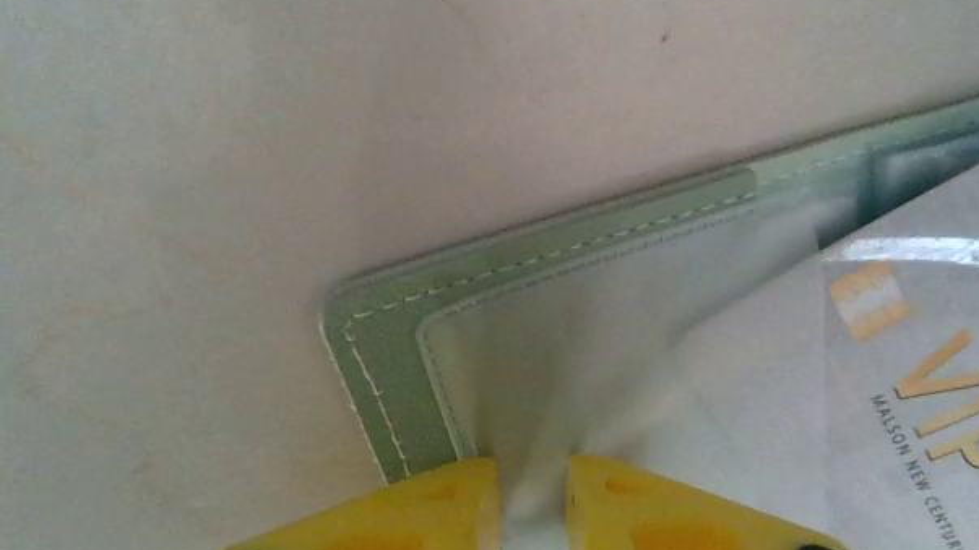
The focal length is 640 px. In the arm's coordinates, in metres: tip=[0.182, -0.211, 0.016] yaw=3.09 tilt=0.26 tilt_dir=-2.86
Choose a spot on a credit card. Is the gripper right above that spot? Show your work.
Credit card: pixel (926, 411)
Where the gripper would land: (528, 479)
Error right in the picture ≈ 0.065 m
Error up in the picture ≈ 0.003 m
Picture right, in the arm's axes = (cos(yaw), sin(yaw)) = (cos(3.09), sin(3.09)) = (-0.999, 0.052)
Picture up, in the arm's axes = (-sin(yaw), cos(yaw)) = (-0.052, -0.999)
Move = error right × picture right + error up × picture up = 0.065 × (-0.999, 0.052) + 0.003 × (-0.052, -0.999) = (-0.065, 0.000) m
Goal = tip + move = (0.182, -0.211) + (-0.065, 0.000) = (0.117, -0.211) m
Length of the move = √((-0.065)² + 0.000²) = 0.065 m
Lined up (within 0.02 m)? 0.065 ≥ 0.02, so no
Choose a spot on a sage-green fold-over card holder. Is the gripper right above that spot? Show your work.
Sage-green fold-over card holder: pixel (383, 346)
Where the gripper would land: (528, 479)
Error right in the picture ≈ -0.018 m
Error up in the picture ≈ 0.025 m
Picture right, in the arm's axes = (cos(yaw), sin(yaw)) = (cos(3.09), sin(3.09)) = (-0.999, 0.052)
Picture up, in the arm's axes = (-sin(yaw), cos(yaw)) = (-0.052, -0.999)
Move = error right × picture right + error up × picture up = -0.018 × (-0.999, 0.052) + 0.025 × (-0.052, -0.999) = (0.017, -0.026) m
Goal = tip + move = (0.182, -0.211) + (0.017, -0.026) = (0.199, -0.237) m
Length of the move = √(0.017² + (-0.026)²) = 0.031 m
Lined up (within 0.02 m)? 0.031 ≥ 0.02, so no
